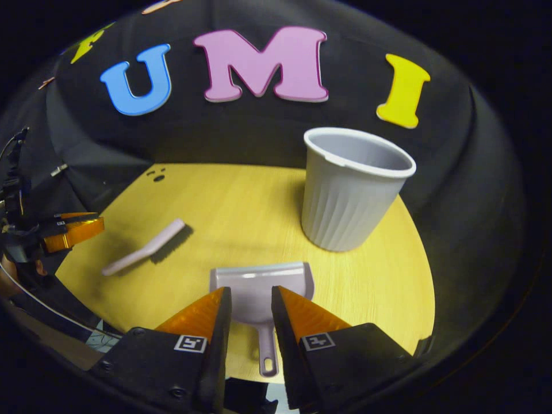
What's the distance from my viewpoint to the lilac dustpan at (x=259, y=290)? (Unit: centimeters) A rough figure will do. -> 34 cm.
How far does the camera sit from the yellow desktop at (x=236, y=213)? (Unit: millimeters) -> 547 mm.
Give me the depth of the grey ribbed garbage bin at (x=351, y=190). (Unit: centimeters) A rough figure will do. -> 29 cm.
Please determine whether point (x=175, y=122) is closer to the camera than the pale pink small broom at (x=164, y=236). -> No.
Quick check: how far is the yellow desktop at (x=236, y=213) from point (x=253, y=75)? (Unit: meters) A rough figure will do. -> 0.48 m.
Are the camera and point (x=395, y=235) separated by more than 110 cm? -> No.
